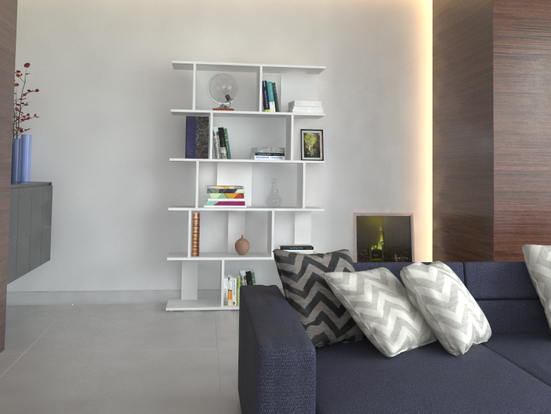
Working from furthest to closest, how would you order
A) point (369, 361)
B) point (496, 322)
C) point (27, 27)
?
point (27, 27)
point (496, 322)
point (369, 361)

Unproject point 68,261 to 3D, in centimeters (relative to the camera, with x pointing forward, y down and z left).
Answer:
(470, 41, 156)

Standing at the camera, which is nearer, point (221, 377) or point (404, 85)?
point (221, 377)

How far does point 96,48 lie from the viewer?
462 centimetres

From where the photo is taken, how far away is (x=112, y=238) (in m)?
4.72

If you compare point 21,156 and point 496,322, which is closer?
point 496,322

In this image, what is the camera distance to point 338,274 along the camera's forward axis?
2.49m

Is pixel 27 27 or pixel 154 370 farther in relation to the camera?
pixel 27 27

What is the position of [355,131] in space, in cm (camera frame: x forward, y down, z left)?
(489, -61, -65)

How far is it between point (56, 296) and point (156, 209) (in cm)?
97

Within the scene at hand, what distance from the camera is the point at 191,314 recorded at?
443cm

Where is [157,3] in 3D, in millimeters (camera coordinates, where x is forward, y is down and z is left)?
(4650, -1587, 929)

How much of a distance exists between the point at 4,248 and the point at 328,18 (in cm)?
294

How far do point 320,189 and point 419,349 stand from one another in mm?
2531

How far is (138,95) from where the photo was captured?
15.3 ft

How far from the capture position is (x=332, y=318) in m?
2.51

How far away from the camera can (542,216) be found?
12.7 ft

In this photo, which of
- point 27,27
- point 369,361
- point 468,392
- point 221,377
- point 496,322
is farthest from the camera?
point 27,27

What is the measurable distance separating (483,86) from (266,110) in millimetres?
1580

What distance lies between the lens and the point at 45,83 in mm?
4592

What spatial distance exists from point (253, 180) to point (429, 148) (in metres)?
1.47

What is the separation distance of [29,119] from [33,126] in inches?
2.3

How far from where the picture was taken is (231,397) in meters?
2.85
